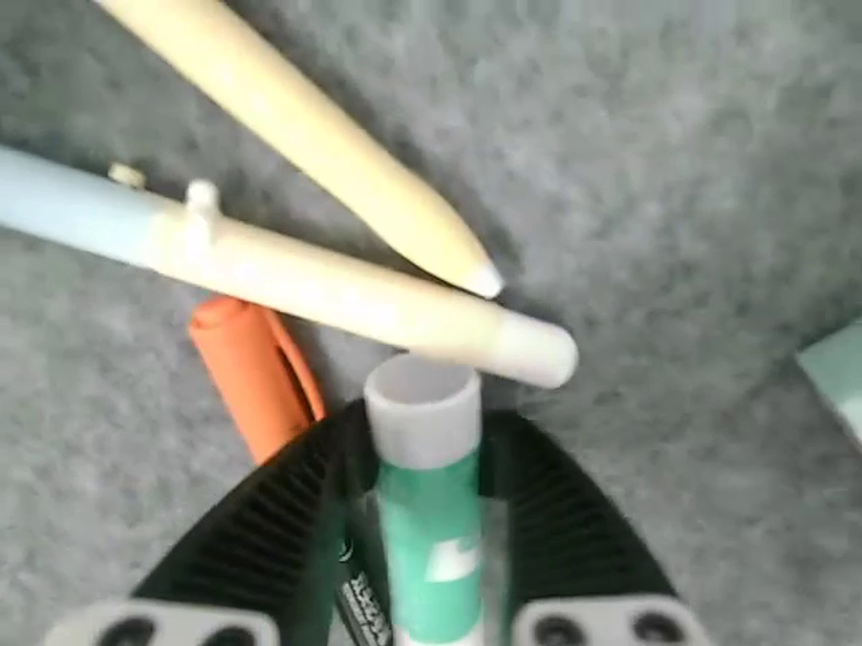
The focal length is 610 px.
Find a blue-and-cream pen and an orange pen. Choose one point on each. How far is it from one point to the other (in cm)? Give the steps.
Blue-and-cream pen: at (310, 276), depth: about 10.4 cm
Orange pen: at (257, 377), depth: about 11.4 cm
Difference in the image plane: about 2.2 cm
Depth difference = 11.4 - 10.4 = 1.0 cm
Straight-line distance = sqrt(difference in the image plane^2 + depth difference^2) = sqrt(2.2^2 + 1.0^2) = 2.4 cm
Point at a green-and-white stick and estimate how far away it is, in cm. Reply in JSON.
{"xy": [426, 537], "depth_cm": 11.7}
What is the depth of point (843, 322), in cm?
11.1
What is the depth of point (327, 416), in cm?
11.7
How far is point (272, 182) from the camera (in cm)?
10.7
